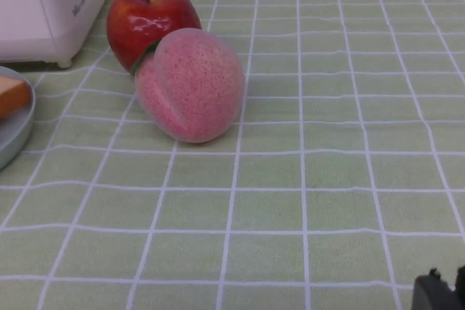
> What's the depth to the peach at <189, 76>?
About 12.5 inches
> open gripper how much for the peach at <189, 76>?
About 2.8 inches
